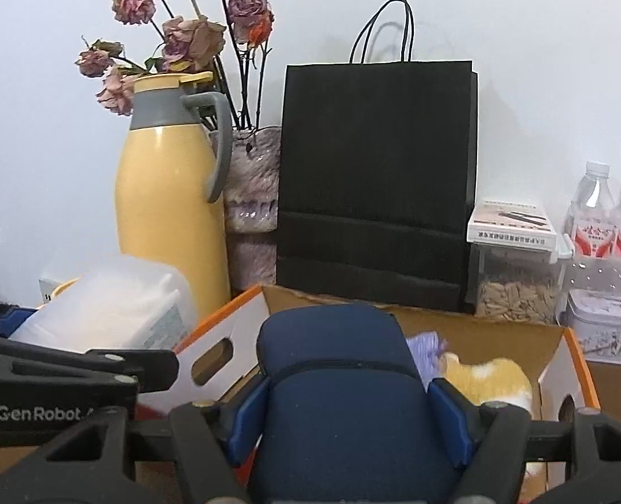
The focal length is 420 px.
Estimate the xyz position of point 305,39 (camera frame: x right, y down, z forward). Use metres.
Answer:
(-0.013, -0.328, 0.598)

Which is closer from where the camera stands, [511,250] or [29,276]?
[511,250]

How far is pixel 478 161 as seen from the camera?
54.0 centimetres

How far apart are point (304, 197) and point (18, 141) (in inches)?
42.22

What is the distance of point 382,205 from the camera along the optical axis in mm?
510

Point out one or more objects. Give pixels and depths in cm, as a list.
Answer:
- dark blue zip case [342,401]: 10.9 cm
- open cardboard box [570,367]: 30.0 cm
- purple cloth [431,350]: 33.8 cm
- small tin [610,336]: 39.2 cm

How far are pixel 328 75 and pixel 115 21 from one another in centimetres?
60.9

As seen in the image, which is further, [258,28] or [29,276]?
[29,276]

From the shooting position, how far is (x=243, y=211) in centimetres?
59.0

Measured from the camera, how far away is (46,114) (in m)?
0.960

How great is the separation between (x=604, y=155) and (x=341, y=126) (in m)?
0.353

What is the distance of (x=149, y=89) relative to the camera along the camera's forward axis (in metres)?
0.448

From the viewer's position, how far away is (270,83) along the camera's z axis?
63.5 centimetres

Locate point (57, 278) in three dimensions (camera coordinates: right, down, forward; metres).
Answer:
(-0.746, 0.063, 1.090)

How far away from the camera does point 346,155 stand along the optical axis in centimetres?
51.8

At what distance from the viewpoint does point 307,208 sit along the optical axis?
0.561 metres

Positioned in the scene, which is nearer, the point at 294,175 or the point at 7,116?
the point at 294,175

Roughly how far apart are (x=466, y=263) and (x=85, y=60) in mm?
650
